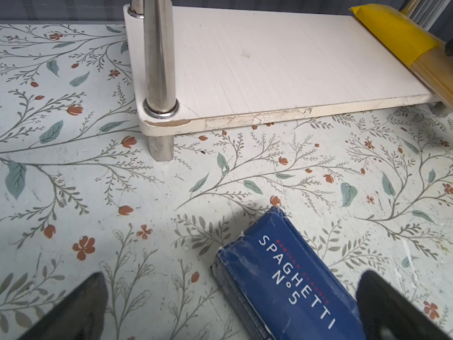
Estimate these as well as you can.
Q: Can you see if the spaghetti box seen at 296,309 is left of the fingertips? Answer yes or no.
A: no
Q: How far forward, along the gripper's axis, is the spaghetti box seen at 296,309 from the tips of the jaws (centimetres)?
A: Something like 4.1 centimetres.
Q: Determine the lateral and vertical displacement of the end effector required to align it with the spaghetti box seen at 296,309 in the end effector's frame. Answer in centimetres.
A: You'd move 4.3 centimetres to the right and 8.0 centimetres down.
